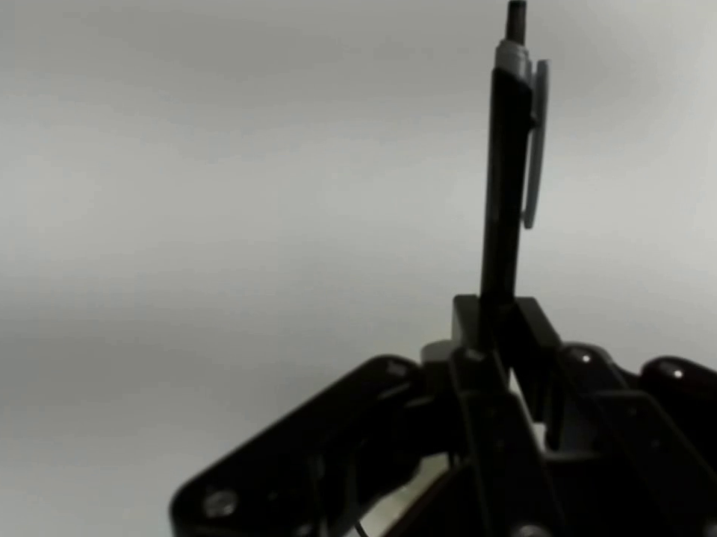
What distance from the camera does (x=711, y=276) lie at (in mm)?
354

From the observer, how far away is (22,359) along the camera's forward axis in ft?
1.246

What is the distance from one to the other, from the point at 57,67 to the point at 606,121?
0.365 metres

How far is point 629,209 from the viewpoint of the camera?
1.169ft

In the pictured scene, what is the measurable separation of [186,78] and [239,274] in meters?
0.133

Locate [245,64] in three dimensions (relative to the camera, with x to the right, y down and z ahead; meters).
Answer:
(-0.074, -0.135, 0.369)

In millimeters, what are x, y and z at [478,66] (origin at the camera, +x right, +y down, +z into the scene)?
(80, -135, 360)

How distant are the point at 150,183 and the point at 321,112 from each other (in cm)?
12.2

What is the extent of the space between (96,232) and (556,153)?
1.017 feet

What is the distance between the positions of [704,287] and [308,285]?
267 mm

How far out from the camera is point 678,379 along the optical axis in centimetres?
11.2

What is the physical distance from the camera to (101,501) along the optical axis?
380 mm

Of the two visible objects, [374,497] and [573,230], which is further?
[573,230]

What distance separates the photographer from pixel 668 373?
114 millimetres

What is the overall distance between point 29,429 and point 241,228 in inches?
7.59

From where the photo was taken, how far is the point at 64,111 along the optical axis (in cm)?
37.6

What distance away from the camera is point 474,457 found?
0.086 metres

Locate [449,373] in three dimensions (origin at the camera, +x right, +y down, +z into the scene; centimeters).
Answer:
(2.1, 2.4, 12.2)

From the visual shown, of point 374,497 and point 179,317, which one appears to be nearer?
point 374,497

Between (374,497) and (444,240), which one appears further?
(444,240)

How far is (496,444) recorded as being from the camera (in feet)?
0.291
